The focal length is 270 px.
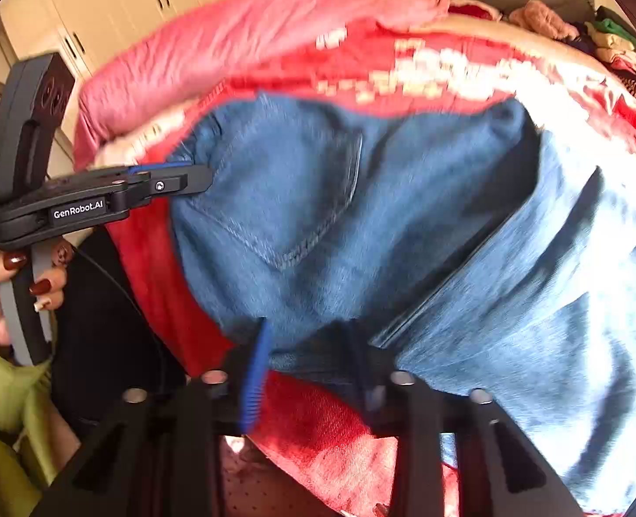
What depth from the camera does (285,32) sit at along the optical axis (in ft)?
1.44

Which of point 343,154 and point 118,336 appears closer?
point 343,154

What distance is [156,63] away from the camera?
36.4cm

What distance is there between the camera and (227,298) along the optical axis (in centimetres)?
14.3

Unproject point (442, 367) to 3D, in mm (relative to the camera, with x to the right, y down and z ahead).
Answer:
(58, 50, 109)

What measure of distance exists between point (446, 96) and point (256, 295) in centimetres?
26.9

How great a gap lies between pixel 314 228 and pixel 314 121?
9.4cm

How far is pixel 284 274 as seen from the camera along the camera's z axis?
14.4cm

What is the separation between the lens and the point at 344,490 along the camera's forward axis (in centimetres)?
10.0

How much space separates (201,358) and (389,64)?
1.346 feet

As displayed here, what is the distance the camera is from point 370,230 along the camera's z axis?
13.6 centimetres

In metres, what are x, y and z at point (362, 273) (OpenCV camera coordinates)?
(0.022, 0.008, 0.134)

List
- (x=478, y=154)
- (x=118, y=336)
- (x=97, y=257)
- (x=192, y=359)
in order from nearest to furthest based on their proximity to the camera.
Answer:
(x=478, y=154) < (x=192, y=359) < (x=118, y=336) < (x=97, y=257)

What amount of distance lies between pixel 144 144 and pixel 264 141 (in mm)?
293

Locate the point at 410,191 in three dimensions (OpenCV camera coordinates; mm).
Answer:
(51, -37, 140)

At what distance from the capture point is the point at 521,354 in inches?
3.90

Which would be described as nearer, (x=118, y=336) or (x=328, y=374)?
(x=328, y=374)

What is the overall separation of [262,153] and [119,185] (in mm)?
101

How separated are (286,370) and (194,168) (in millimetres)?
140

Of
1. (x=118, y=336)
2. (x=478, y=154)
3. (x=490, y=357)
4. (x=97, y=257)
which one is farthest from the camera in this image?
(x=97, y=257)

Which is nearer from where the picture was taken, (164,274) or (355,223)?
(355,223)

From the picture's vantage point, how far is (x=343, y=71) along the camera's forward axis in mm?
311

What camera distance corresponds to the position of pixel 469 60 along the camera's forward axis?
0.891 feet
